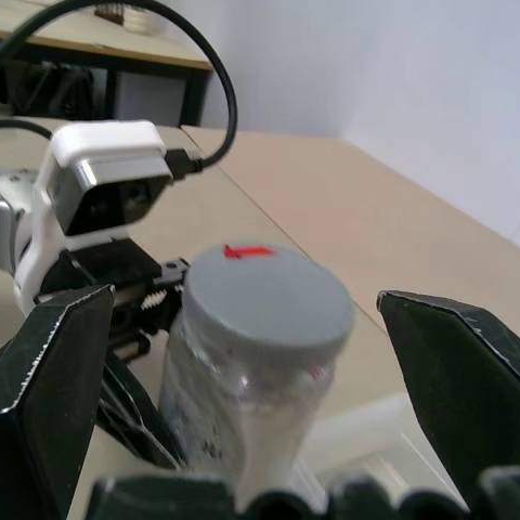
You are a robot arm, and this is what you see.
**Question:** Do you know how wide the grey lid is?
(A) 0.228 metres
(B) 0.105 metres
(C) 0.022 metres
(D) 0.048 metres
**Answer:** D

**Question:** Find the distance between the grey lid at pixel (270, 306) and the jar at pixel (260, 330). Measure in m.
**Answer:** 0.010 metres.

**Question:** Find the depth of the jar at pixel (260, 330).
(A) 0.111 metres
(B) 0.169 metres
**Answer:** A

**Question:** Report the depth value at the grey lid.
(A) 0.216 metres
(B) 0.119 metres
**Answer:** B

